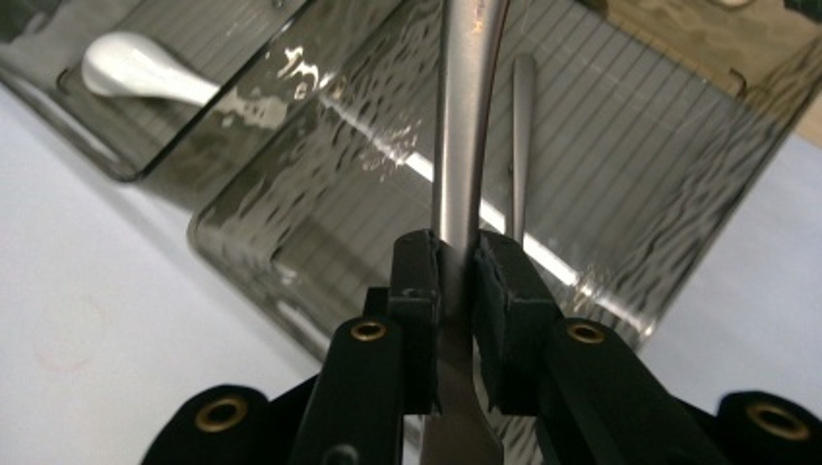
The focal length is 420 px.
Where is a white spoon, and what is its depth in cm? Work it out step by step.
Location: (134, 64)
Edge pixels: (82, 59), (192, 73)
Size in pixels = √((192 − 82)² + (73 − 59)²) = 111 px
Real size ≈ 6.1 cm
Depth = focal length × real size ÷ size in pixels = 420 × 6.1 ÷ 111 = 23.1 cm
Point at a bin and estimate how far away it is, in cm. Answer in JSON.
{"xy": [582, 175], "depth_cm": 23.2}
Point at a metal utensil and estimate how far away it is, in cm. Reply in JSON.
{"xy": [464, 146], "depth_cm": 8.9}
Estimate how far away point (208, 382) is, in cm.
21.8
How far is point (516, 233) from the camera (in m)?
0.22
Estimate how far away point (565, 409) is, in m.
0.06
